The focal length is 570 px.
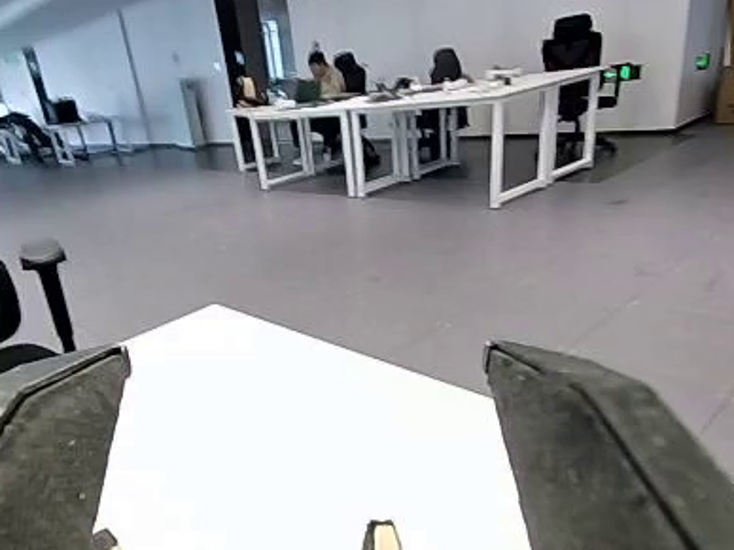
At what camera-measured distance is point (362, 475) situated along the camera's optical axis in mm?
411

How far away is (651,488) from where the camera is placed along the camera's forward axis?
0.060 metres

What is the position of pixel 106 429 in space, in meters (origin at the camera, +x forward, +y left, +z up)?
(0.084, 0.040, -0.024)

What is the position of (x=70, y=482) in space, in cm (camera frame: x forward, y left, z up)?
(7.1, 3.9, -2.7)

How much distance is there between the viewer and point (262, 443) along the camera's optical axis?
45.7 cm

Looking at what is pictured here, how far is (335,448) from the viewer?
1.449ft

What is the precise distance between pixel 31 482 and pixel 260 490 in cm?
37.3

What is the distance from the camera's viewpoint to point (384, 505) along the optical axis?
0.381 metres

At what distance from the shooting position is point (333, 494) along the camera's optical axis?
396mm

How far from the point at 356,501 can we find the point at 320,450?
0.064 meters

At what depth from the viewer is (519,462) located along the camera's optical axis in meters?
0.090

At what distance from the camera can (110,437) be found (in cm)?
8.5

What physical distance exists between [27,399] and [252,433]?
42.8cm

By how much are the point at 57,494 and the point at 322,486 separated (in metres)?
0.359

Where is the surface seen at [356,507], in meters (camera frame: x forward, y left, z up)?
(0.382, 0.007, -0.159)

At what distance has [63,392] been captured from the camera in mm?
72
